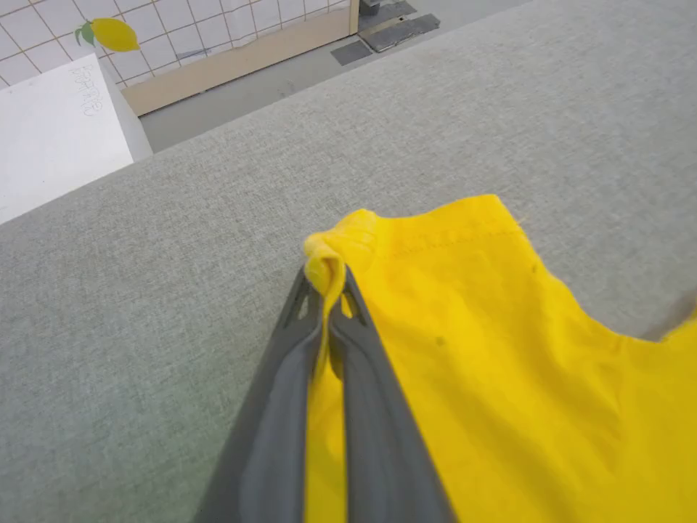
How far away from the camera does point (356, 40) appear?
72.8 centimetres

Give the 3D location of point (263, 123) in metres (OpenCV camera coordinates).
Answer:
(-0.042, -0.068, 0.169)

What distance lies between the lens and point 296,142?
16.1cm

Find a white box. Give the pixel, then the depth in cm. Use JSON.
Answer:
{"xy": [37, 138], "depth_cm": 41.9}

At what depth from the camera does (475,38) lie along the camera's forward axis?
19.8cm

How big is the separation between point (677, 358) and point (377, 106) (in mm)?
150

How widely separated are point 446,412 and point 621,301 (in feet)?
0.235

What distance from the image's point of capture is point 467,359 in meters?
0.122

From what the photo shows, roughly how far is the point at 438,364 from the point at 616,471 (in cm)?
5.7

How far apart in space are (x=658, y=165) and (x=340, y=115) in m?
0.137

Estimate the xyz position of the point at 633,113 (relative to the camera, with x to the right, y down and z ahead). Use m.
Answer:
(0.129, -0.067, 0.168)

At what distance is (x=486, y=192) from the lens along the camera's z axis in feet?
0.483

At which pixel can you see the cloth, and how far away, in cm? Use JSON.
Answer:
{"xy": [501, 349], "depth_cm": 12.6}

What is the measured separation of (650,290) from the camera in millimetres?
130

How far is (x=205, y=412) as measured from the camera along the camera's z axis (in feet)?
0.358

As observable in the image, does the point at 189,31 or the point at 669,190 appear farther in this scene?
the point at 189,31

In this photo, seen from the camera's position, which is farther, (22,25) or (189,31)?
(189,31)

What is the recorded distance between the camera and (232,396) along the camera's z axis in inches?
4.39

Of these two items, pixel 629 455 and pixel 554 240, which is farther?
pixel 554 240
